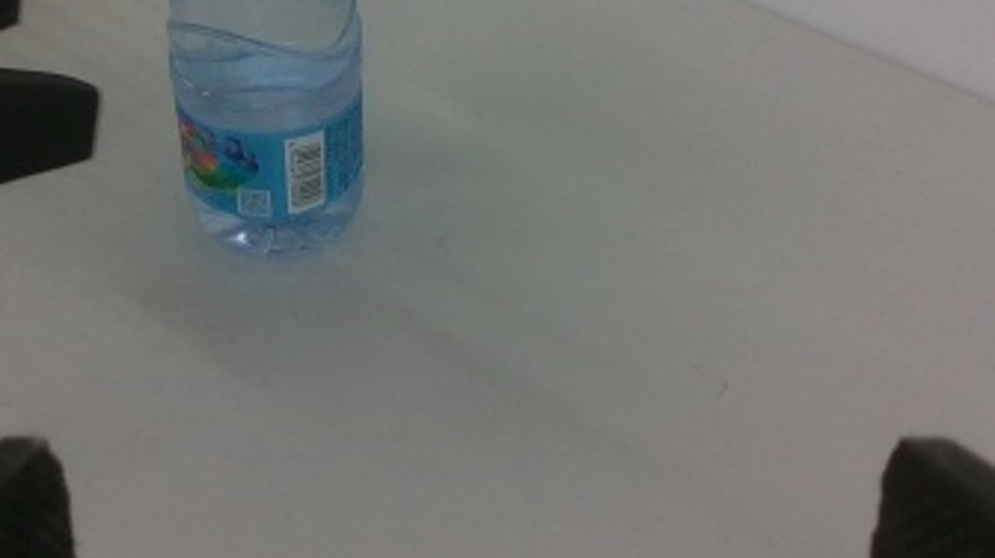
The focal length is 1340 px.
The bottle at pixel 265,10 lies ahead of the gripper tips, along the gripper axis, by 11.9 inches.
